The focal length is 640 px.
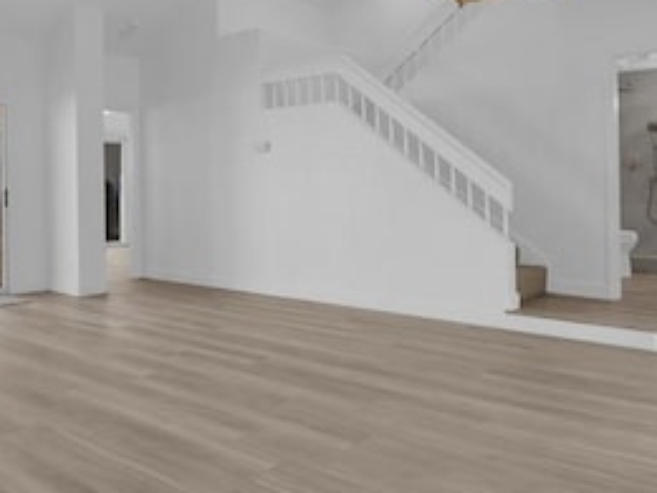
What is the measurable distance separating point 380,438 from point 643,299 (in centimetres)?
380

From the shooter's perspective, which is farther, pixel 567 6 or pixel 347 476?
pixel 567 6

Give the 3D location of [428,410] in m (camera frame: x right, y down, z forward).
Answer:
(0.46, 0.78, 3.29)

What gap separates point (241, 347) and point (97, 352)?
98 centimetres

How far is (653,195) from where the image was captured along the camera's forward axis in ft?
27.0

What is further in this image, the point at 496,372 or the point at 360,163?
the point at 360,163

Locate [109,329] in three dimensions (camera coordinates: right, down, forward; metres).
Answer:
(-1.77, 0.64, 5.01)

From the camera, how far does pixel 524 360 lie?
14.0ft

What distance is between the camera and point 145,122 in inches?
311

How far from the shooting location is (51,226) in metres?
6.83

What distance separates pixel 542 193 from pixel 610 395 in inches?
118

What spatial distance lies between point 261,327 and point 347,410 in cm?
202

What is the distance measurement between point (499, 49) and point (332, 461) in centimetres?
494

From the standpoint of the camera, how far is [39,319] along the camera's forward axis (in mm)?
5350

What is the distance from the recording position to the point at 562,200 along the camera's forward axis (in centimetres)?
612

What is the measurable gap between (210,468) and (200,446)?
231 millimetres

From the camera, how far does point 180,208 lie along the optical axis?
7.58m

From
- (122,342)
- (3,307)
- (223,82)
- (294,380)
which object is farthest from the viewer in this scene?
(223,82)

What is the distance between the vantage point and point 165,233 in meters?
7.77

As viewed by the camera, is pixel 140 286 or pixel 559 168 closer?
pixel 559 168

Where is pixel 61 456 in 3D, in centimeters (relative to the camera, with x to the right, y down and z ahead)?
(-111, 85, 260)

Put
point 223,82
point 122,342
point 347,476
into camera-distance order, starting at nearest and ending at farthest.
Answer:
1. point 347,476
2. point 122,342
3. point 223,82

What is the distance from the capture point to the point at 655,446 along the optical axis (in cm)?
291
